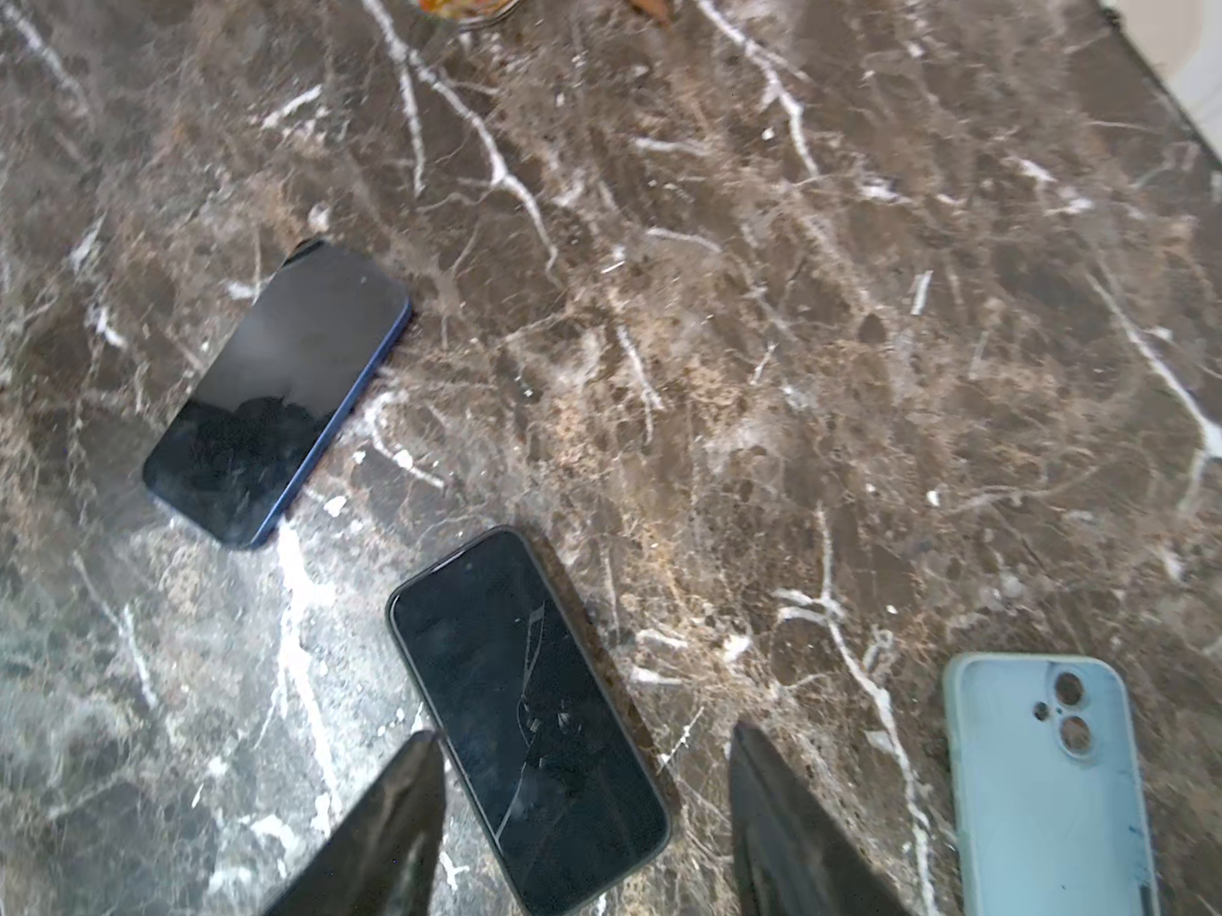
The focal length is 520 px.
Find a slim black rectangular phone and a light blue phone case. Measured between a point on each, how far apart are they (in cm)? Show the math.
Slim black rectangular phone: at (556, 780), depth ≈ 23.0 cm
Light blue phone case: at (1050, 809), depth ≈ 22.9 cm
Difference in the image plane ≈ 21.9 cm
Depth difference = 23.0 - 22.9 = 0.1 cm
Distance = √(difference in the image plane² + depth difference²) = √(21.9² + 0.1²) = 21.9 cm
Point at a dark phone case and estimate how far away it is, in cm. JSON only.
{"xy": [500, 529], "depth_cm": 24.6}
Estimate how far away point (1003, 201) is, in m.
0.289
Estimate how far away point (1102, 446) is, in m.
0.263
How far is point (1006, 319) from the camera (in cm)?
27.6
